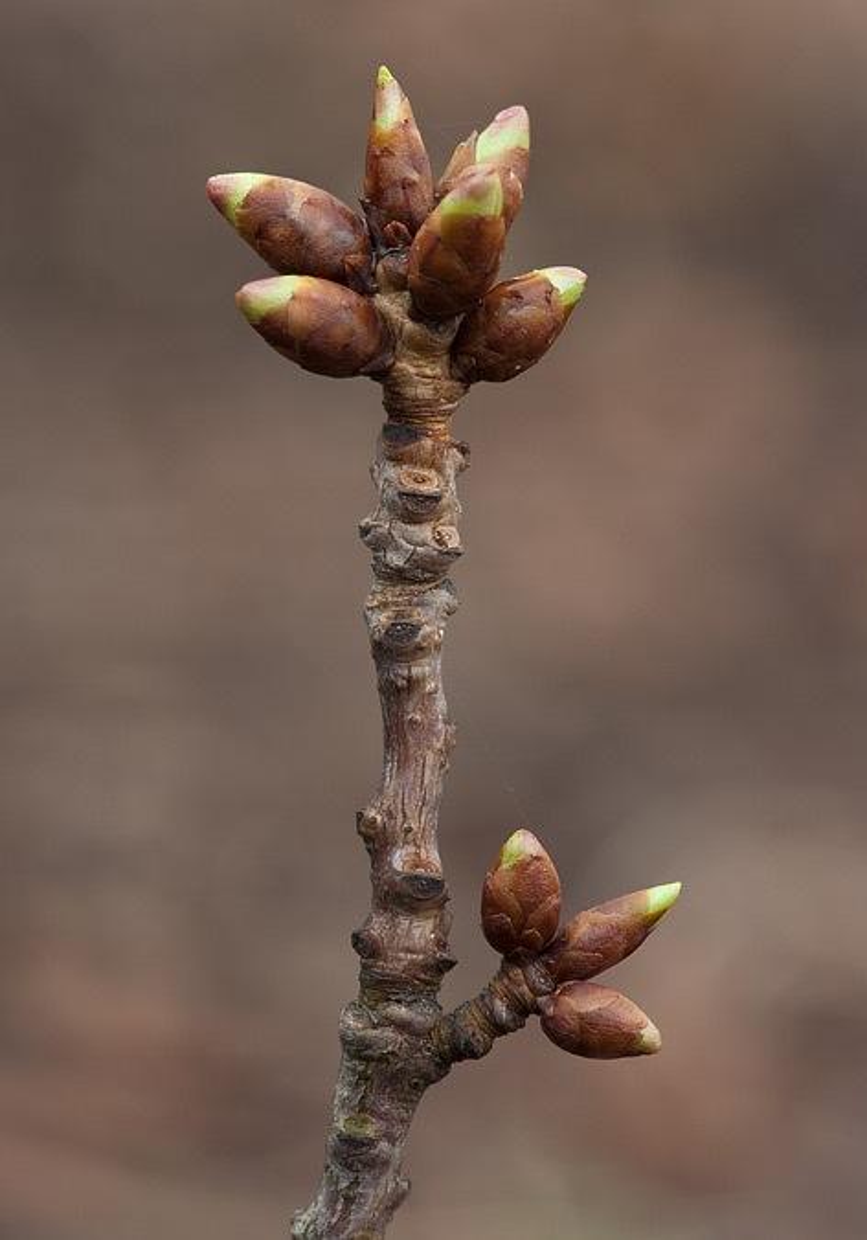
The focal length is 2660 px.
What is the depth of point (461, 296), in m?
0.133
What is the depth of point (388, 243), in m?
0.138
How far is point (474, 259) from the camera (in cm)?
13.0
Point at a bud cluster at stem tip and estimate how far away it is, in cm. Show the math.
Pixel: (403, 250)
Edge pixels: (215, 206), (583, 276)
Span in the image = sqrt((583 - 215)**2 + (276 - 206)**2) = 375 px
Actual span ~ 1.9 cm
Depth = focal length * actual span / span in the image = 2660 * 1.9 / 375 = 13.5 cm
